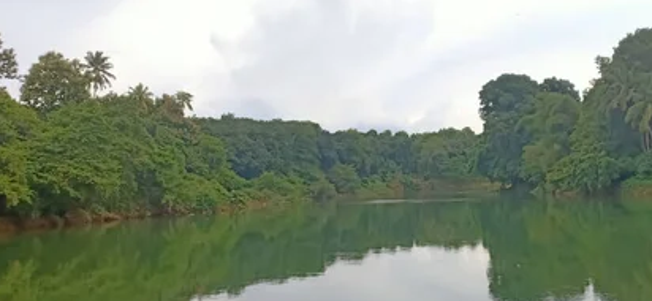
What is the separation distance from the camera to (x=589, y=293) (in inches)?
557

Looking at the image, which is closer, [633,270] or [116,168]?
[633,270]

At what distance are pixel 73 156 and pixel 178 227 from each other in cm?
544

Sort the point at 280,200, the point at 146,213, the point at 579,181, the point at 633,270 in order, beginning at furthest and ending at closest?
the point at 280,200, the point at 579,181, the point at 146,213, the point at 633,270

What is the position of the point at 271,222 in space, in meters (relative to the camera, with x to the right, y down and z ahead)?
(-2.69, 3.57, 39.79)

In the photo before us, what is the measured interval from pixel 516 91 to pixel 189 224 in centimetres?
4719

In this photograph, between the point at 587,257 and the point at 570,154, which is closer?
the point at 587,257

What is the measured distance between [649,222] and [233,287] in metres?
17.4

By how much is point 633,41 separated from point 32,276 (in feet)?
152

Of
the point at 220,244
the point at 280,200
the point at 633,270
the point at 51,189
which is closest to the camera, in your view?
the point at 633,270

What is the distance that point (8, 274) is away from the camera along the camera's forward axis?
19576 mm

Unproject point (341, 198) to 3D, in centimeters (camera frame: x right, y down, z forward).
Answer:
(150, 475, 7852)

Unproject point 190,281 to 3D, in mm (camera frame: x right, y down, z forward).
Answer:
(-3061, 2966, 18332)

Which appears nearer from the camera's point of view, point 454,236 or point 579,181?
point 454,236

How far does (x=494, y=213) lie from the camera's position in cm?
4130

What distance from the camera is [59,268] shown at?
2077 cm

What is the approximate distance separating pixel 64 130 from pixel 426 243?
1713 centimetres

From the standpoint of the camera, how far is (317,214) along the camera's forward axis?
47403 millimetres

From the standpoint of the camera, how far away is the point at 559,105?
62.3m

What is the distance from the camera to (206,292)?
16568mm

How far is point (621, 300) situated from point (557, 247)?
8626mm

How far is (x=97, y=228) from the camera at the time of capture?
34.7 meters

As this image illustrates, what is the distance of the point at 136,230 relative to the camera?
34.2m
